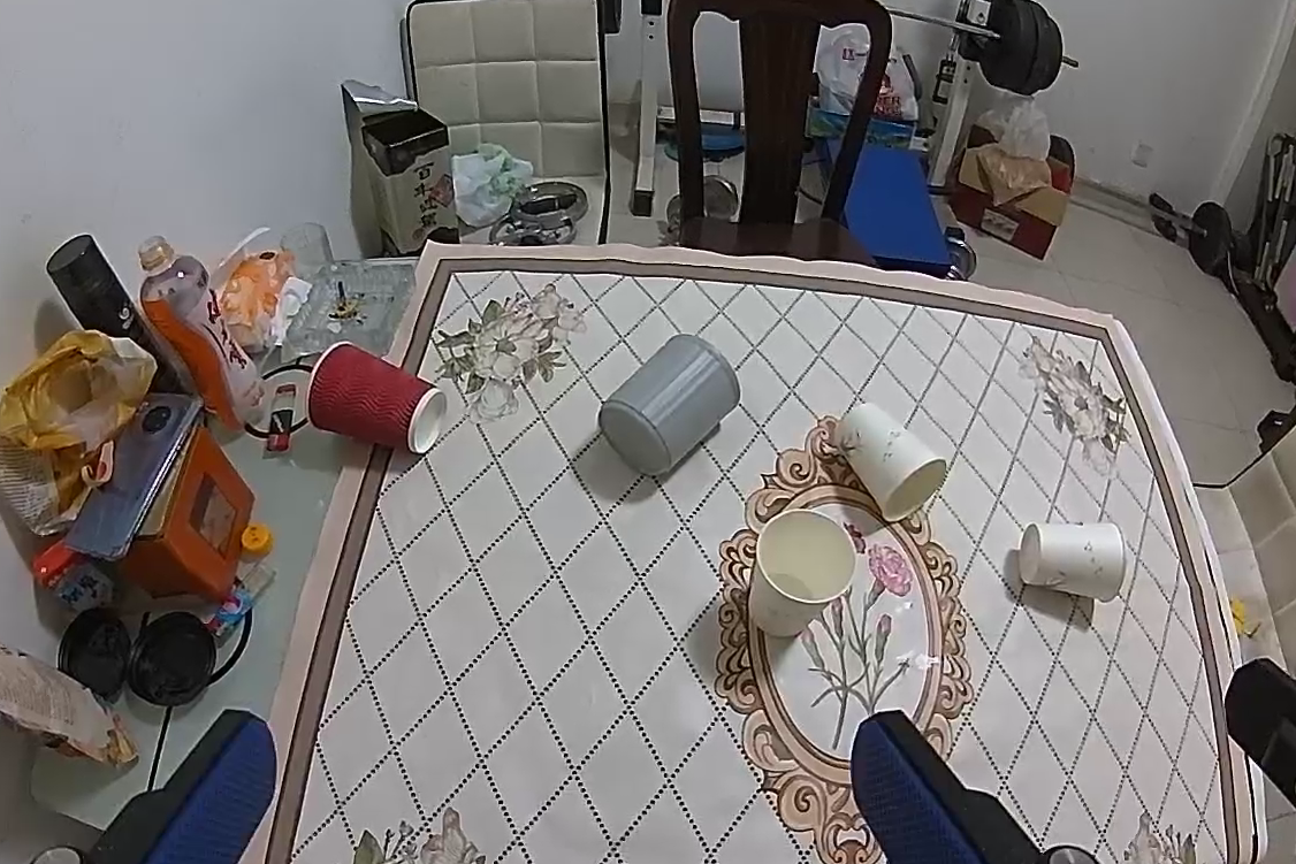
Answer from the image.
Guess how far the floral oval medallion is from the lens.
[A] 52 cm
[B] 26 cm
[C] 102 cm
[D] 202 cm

A

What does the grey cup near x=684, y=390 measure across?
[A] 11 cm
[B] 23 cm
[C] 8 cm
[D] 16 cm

C

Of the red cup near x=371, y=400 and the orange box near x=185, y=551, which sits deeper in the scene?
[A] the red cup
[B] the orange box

A

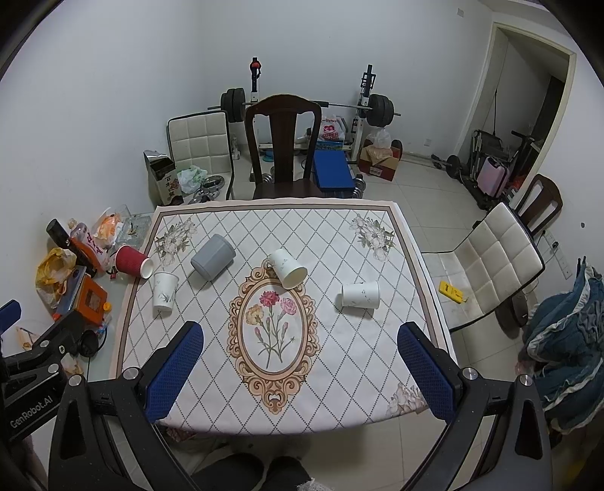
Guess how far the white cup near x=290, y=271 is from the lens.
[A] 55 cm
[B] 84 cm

A

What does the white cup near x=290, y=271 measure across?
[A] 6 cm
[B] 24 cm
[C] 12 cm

A

